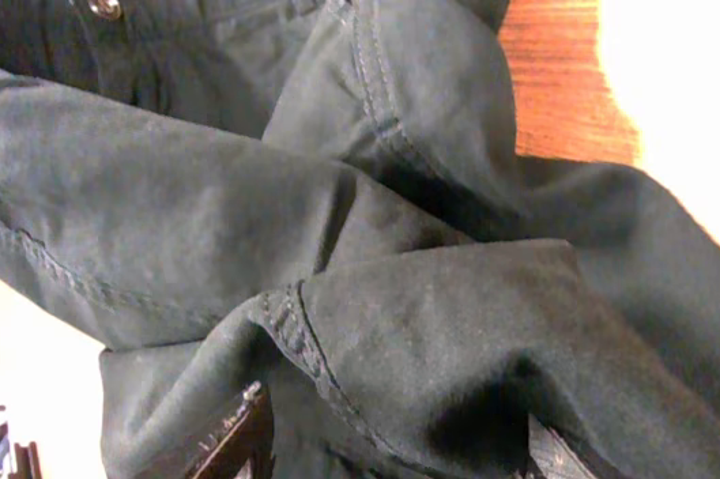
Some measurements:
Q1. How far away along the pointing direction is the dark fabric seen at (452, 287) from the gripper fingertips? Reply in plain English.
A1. Along the gripper's pointing direction, the dark fabric seen at (452, 287) lies ahead of the fingertips by 0.5 inches.

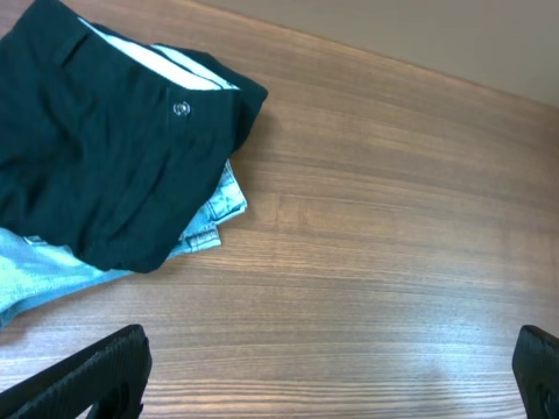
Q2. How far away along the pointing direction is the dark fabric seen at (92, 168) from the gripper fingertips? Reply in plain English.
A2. Along the gripper's pointing direction, the dark fabric seen at (92, 168) lies ahead of the fingertips by 10.3 inches.

